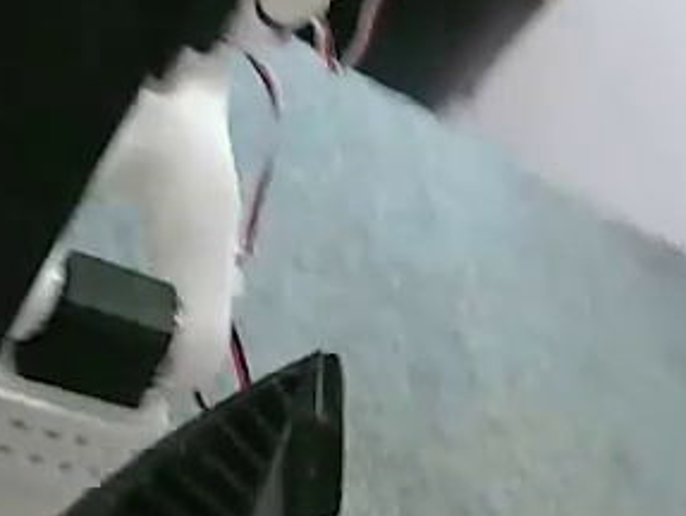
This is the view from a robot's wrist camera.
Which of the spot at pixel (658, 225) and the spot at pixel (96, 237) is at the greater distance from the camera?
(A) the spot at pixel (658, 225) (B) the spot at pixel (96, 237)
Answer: A
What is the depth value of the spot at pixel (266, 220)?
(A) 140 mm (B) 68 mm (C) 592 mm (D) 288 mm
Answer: C
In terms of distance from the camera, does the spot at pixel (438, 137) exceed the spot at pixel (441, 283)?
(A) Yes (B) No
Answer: A
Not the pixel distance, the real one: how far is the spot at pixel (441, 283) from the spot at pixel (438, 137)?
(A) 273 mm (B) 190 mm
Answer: B
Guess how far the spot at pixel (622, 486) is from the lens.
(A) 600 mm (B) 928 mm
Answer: A
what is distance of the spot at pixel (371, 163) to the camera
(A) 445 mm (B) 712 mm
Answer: B
